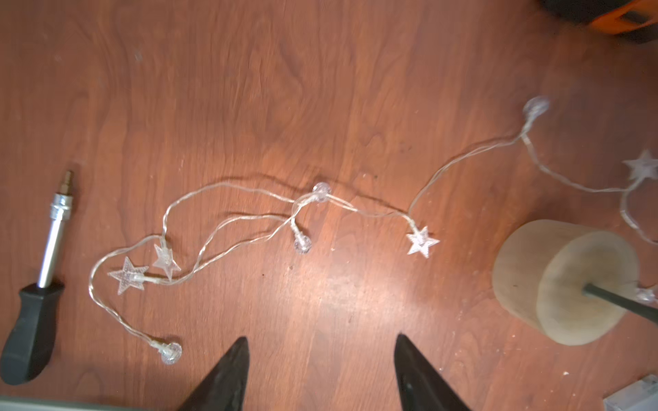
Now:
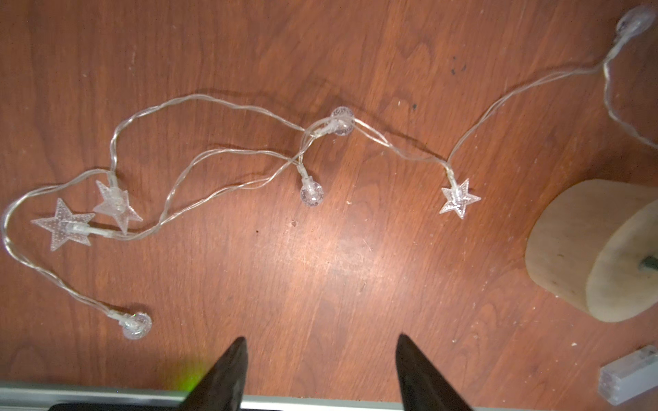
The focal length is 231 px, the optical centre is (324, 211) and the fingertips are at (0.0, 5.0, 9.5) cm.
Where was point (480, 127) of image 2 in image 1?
[431, 187]
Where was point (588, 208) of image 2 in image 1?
[529, 244]
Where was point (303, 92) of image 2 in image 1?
[294, 174]
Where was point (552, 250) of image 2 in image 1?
[509, 281]
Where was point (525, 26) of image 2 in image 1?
[452, 117]
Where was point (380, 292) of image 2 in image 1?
[366, 323]
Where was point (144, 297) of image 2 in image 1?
[177, 329]
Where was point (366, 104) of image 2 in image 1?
[340, 178]
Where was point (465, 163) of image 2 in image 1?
[423, 214]
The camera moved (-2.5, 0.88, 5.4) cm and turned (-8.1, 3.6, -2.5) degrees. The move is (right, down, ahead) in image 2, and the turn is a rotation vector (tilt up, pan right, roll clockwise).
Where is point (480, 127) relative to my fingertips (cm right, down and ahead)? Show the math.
Same point in image 1: (431, 187)
Lens distortion: small
Without the rotation = (431, 187) rotated by (8.1, -3.6, 2.5) degrees = (418, 159)
Disparity in x = 418 − 480 = -62 px
Pixels from centre = 418 − 324 = 94 px
Depth = (focal length × move right − pixels from centre × move ahead) ÷ disparity = (231 × (-2.5) − 94 × 5.4) ÷ (-62) = (-577.5 − 507.6) ÷ (-62) = -1085.1 ÷ (-62) = 17.5 cm
Right of the camera ≈ 11.9 cm
Down from the camera ≈ -6.0 cm
Offset = (right, down, depth) − fingertips = (11.9, -6.0, 17.5) − (0.0, 5.0, 9.5) = (11.9, -11.0, 8.0) cm
Would closing now pinch that exact spot? no
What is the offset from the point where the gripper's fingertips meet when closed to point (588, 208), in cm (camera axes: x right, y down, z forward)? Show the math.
Same point in image 1: (529, 244)
Lens distortion: small
Without the rotation = (529, 244) rotated by (8.1, -3.6, 2.5) degrees = (501, 218)
Disparity in x = 501 − 588 = -87 px
Pixels from centre = 501 − 324 = 177 px
Depth = (focal length × move right − pixels from centre × move ahead) ÷ disparity = (231 × (-2.5) − 177 × 5.4) ÷ (-87) = (-577.5 − 955.8) ÷ (-87) = -1533.3 ÷ (-87) = 17.6 cm
Right of the camera = (x − centre x) × depth ÷ focal length = (588 − 324) × 17.6 ÷ 231 = 20.1 cm
Down from the camera = (y − centre y) × depth ÷ focal length = (208 − 211) × 17.6 ÷ 231 = -0.2 cm
Offset = (right, down, depth) − fingertips = (20.1, -0.2, 17.6) − (0.0, 5.0, 9.5) = (20.1, -5.2, 8.1) cm
Would closing now pinch that exact spot? no
